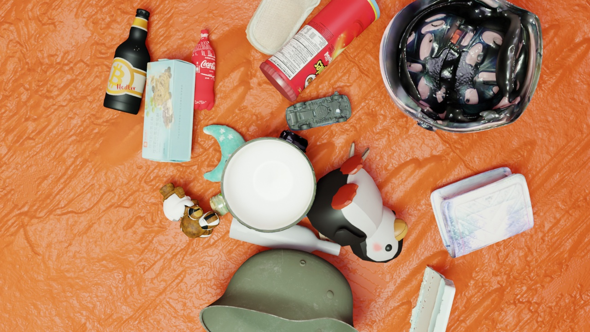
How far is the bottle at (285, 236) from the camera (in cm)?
75.7
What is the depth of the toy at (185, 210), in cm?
75.0
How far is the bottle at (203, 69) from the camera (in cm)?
75.7
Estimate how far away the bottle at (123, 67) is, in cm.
74.5
